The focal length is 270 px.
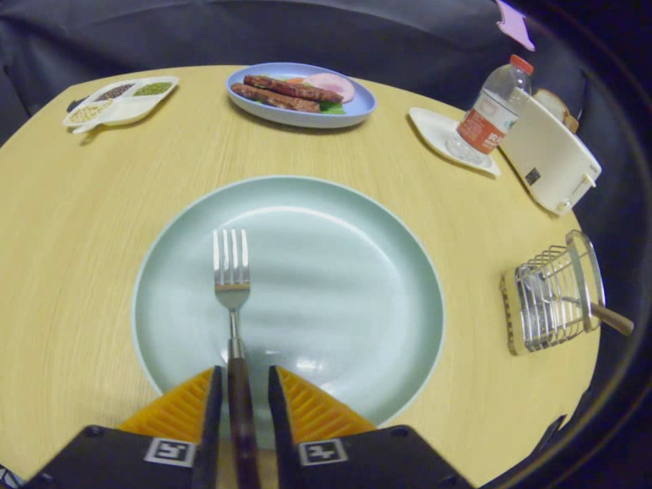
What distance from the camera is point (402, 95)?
0.46 meters

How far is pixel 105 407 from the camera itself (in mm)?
104

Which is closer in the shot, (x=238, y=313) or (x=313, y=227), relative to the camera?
(x=238, y=313)

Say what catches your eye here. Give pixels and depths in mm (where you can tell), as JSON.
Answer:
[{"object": "white toaster", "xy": [550, 159]}, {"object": "spoon", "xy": [608, 314]}, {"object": "pale green plate", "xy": [343, 282], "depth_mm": 199}, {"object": "water bottle", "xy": [493, 113]}, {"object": "wire cutlery holder", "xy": [554, 295]}, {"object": "fork", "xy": [233, 282], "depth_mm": 175}]

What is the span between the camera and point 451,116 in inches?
17.90

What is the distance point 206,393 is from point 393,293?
5.98 inches

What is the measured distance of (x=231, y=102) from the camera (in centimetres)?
31.4

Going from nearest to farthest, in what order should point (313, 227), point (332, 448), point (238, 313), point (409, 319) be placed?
1. point (332, 448)
2. point (238, 313)
3. point (409, 319)
4. point (313, 227)

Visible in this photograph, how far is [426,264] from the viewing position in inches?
8.05

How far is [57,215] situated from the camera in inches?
6.44

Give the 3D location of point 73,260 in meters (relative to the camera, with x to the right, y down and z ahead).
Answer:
(-0.202, 0.013, 0.151)

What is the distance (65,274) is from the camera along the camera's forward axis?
14.2 cm

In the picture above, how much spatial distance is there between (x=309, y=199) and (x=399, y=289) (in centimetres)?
10.9

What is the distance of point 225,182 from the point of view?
231mm

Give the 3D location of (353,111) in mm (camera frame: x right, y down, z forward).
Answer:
(52, -212, 342)

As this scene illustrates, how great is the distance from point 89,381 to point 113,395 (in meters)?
0.02

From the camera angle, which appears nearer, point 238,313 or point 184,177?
point 238,313

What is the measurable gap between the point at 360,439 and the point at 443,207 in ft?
0.90
